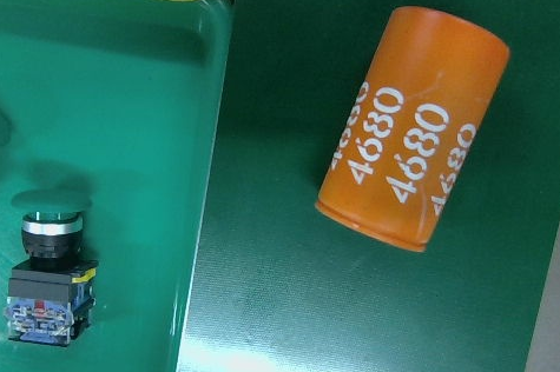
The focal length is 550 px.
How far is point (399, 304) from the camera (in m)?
0.234
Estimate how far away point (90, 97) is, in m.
0.298
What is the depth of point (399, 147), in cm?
18.1
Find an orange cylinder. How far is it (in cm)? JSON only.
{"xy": [437, 67], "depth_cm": 17.7}
